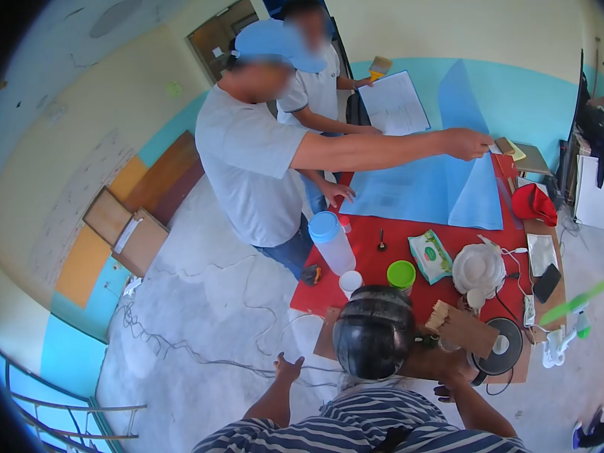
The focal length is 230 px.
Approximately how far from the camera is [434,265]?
27.80 inches

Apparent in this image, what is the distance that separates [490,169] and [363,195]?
2.216 feet

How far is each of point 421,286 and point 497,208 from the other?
50.0 cm

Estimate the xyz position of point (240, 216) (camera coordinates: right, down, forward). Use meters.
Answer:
(-0.219, -0.037, 0.805)

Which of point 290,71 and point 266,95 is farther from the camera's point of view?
point 266,95

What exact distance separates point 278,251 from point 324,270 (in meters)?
0.225

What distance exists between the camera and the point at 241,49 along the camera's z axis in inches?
18.05

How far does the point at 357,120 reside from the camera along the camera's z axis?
152.2cm

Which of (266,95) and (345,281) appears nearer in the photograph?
(266,95)

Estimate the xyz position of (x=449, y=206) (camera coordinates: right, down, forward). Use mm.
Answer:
(588, -82, 790)

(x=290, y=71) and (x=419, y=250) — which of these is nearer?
(x=290, y=71)

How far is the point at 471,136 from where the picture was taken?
1.252 ft

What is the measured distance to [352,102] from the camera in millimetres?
1513

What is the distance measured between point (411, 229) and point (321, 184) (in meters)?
0.423

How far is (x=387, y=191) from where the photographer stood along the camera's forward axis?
1.030 metres

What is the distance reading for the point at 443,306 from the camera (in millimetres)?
456

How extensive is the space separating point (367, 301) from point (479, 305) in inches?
14.11

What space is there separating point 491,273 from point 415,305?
30.0 centimetres

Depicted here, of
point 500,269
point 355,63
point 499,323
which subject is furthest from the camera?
point 355,63

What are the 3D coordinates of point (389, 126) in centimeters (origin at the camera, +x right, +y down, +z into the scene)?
(40.5, -47.4, 96.1)

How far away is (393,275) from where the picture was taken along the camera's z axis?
641mm

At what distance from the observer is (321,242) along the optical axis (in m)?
0.718

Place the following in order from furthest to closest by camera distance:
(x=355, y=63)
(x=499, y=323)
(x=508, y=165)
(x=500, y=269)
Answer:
(x=355, y=63) > (x=508, y=165) > (x=500, y=269) > (x=499, y=323)
